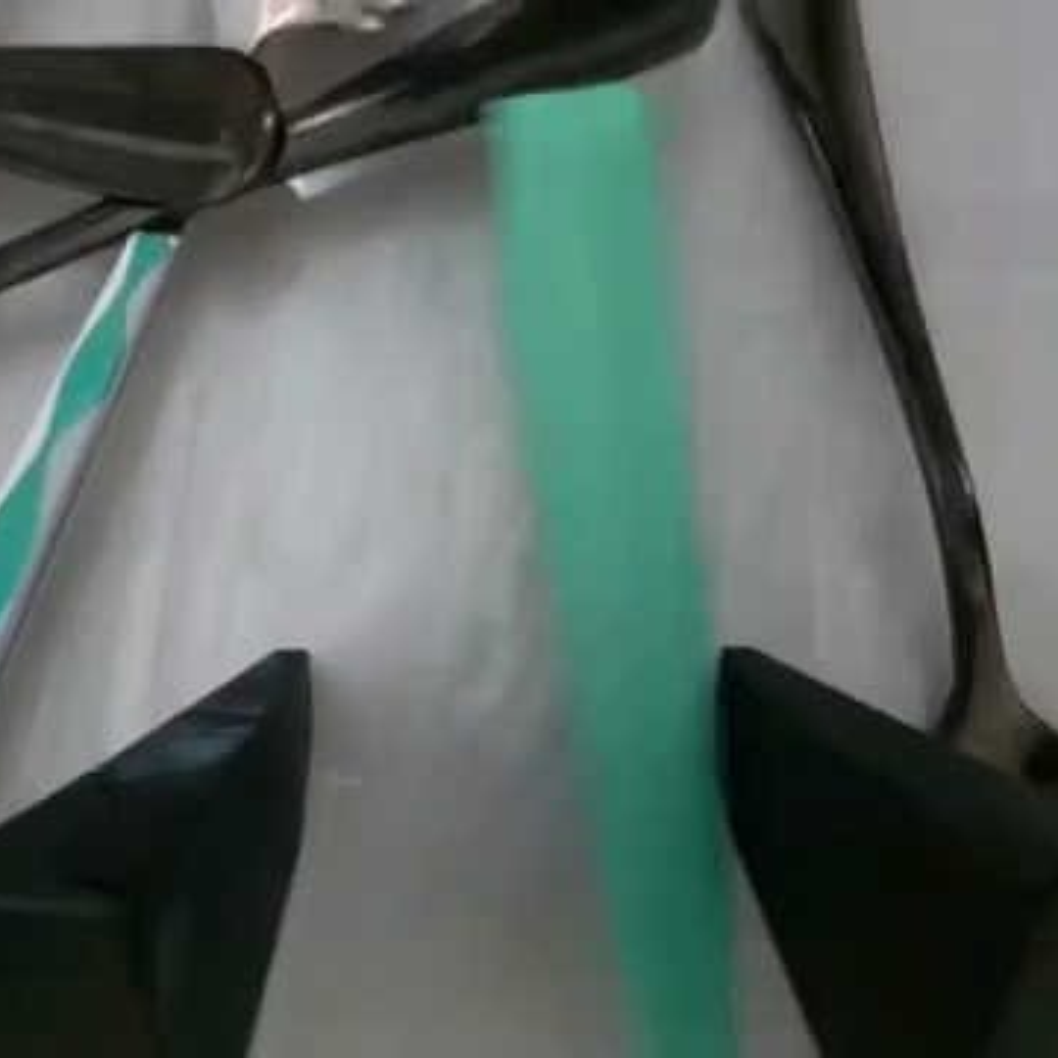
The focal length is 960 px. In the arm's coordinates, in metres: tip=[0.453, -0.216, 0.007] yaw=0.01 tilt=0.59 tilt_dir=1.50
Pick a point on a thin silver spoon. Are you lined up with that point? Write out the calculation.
Thin silver spoon: pixel (927, 468)
Spot straight below the gripper: (504, 704)
Error right in the picture ≈ 0.050 m
Error up in the picture ≈ 0.027 m
Picture right, in the arm's axes = (cos(yaw), sin(yaw)) = (cos(0.01), sin(0.01)) = (1.000, 0.010)
Picture up, in the arm's axes = (-sin(yaw), cos(yaw)) = (-0.010, 1.000)
Move = error right × picture right + error up × picture up = 0.050 × (1.000, 0.010) + 0.027 × (-0.010, 1.000) = (0.050, 0.028) m
New position = tip + move = (0.453, -0.216) + (0.050, 0.028) = (0.503, -0.188) m
Distance to move = √(0.050² + 0.028²) = 0.057 m
Lined up (within 0.02 m)? 0.057 ≥ 0.02, so no
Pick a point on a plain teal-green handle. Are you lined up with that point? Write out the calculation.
Plain teal-green handle: pixel (601, 530)
Spot straight below the gripper: (504, 704)
Error right in the picture ≈ 0.010 m
Error up in the picture ≈ 0.019 m
Picture right, in the arm's axes = (cos(yaw), sin(yaw)) = (cos(0.01), sin(0.01)) = (1.000, 0.010)
Picture up, in the arm's axes = (-sin(yaw), cos(yaw)) = (-0.010, 1.000)
Move = error right × picture right + error up × picture up = 0.010 × (1.000, 0.010) + 0.019 × (-0.010, 1.000) = (0.010, 0.019) m
New position = tip + move = (0.453, -0.216) + (0.010, 0.019) = (0.463, -0.197) m
Distance to move = √(0.010² + 0.019²) = 0.021 m
Lined up (within 0.02 m)? 0.021 ≥ 0.02, so no
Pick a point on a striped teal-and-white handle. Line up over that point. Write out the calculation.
Striped teal-and-white handle: pixel (13, 559)
Spot straight below the gripper: (504, 704)
Error right in the picture ≈ -0.056 m
Error up in the picture ≈ 0.016 m
Picture right, in the arm's axes = (cos(yaw), sin(yaw)) = (cos(0.01), sin(0.01)) = (1.000, 0.010)
Picture up, in the arm's axes = (-sin(yaw), cos(yaw)) = (-0.010, 1.000)
Move = error right × picture right + error up × picture up = -0.056 × (1.000, 0.010) + 0.016 × (-0.010, 1.000) = (-0.056, 0.015) m
New position = tip + move = (0.453, -0.216) + (-0.056, 0.015) = (0.397, -0.201) m
Distance to move = √((-0.056)² + 0.015²) = 0.058 m
Already lined up (within 0.02 m)? 0.058 ≥ 0.02, so no
